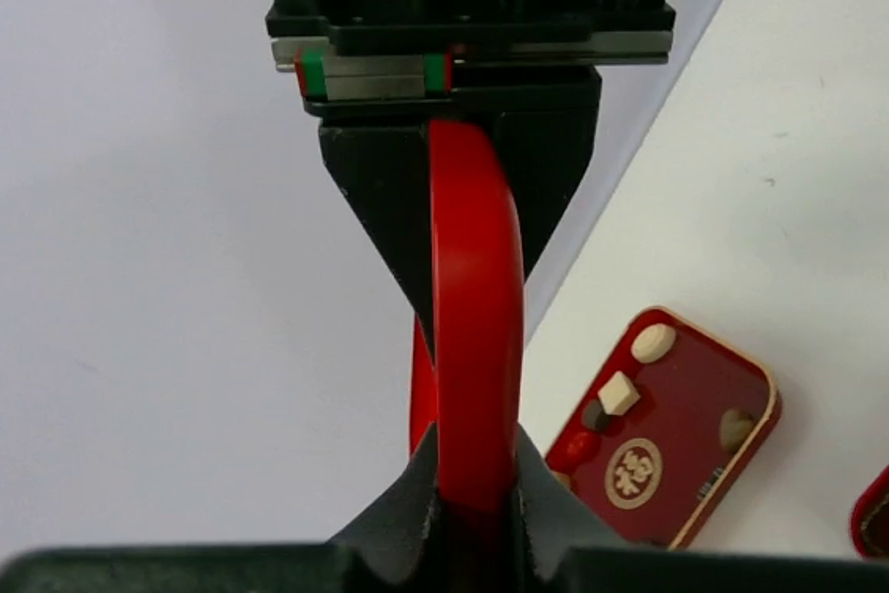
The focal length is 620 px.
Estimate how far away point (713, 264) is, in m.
0.489
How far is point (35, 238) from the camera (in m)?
0.512
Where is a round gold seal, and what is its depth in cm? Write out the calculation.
Position in the image: (634, 472)
Edge pixels: (633, 439), (633, 508)
Size in pixels = 508 − 439 = 69 px
Actual size ≈ 5.4 cm
Depth = focal length × actual size / size in pixels = 620 × 5.4 / 69 = 48.5 cm
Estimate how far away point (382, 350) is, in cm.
64.7
